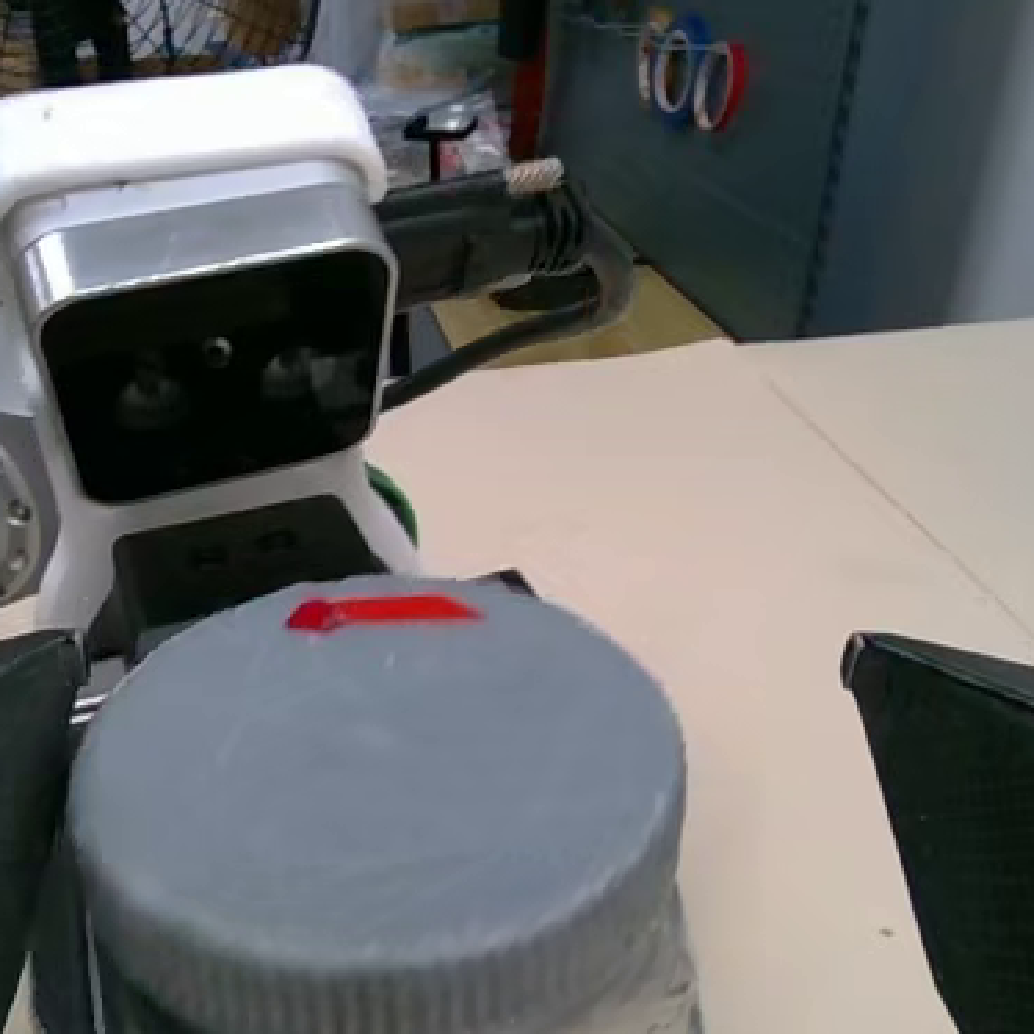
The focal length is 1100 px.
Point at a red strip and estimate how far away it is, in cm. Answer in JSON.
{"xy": [316, 615], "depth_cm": 9.3}
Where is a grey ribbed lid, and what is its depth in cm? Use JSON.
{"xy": [391, 836], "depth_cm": 7.1}
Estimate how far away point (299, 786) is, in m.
0.07
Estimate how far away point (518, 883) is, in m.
0.07
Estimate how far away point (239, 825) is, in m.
0.07
